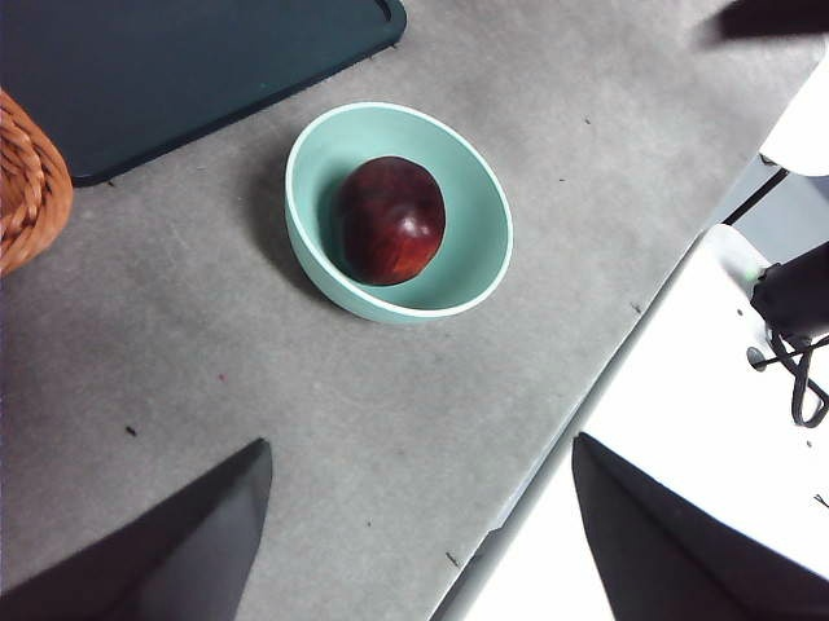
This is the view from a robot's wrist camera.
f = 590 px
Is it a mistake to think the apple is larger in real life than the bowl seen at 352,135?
yes
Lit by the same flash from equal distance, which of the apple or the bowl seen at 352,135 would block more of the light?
the bowl
